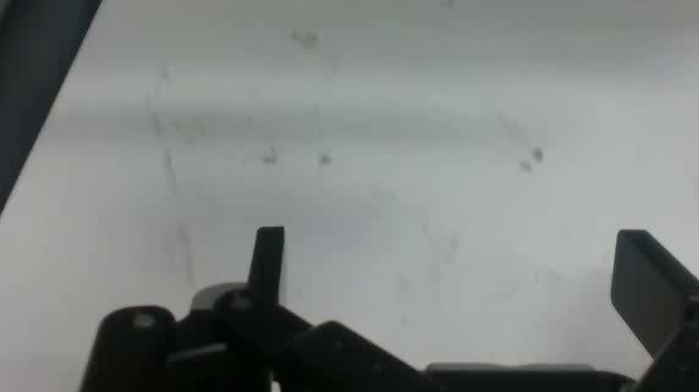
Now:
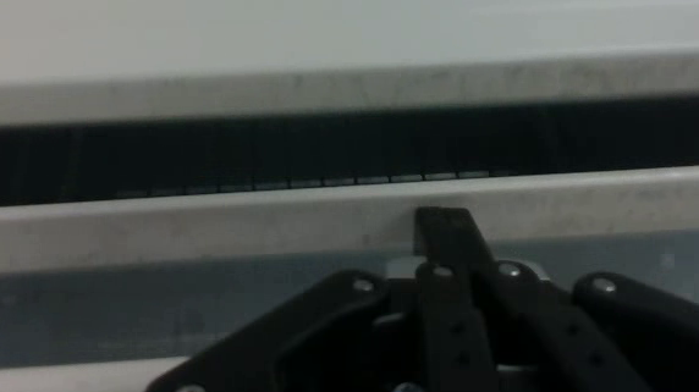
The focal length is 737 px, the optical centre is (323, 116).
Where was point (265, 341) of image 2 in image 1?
on the gripper
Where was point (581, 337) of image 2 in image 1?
on the gripper
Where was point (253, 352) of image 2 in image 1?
on the gripper
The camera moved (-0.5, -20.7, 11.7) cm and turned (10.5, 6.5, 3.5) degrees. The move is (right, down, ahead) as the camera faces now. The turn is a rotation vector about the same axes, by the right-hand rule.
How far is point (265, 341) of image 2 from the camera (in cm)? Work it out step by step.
Same point in image 1: it moves with the camera, so can't triangulate
Depth ≈ 11.4 cm
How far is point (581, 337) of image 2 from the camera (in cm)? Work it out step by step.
Same point in image 1: it moves with the camera, so can't triangulate
Depth ≈ 11.0 cm
